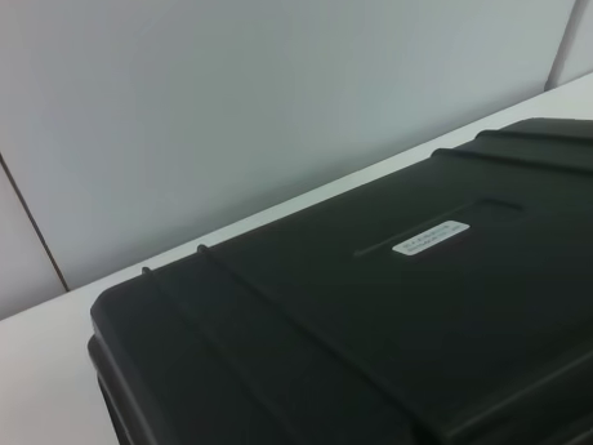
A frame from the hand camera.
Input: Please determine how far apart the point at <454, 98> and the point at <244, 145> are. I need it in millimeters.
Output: 172mm
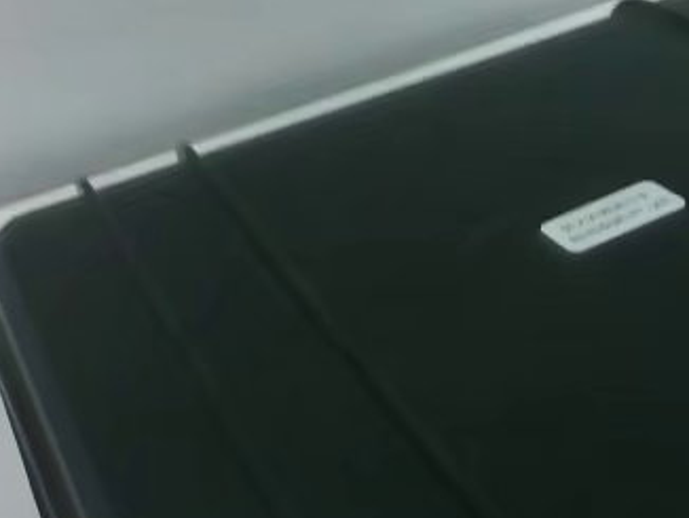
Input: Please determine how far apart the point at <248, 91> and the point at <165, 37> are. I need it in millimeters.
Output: 51mm
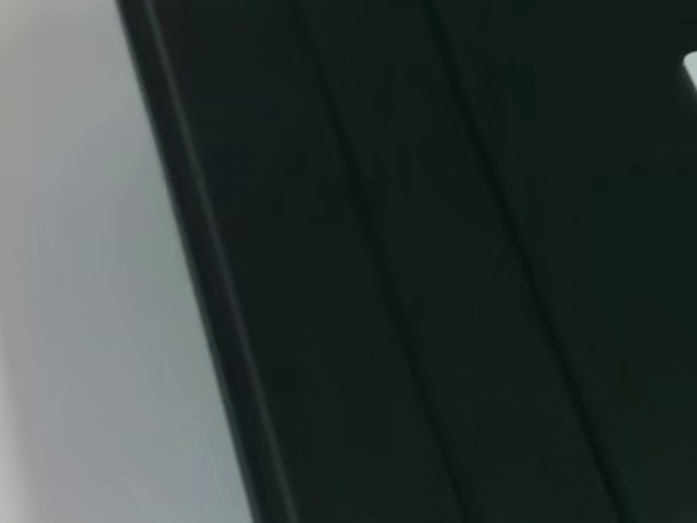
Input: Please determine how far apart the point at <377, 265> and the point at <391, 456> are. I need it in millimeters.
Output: 43mm
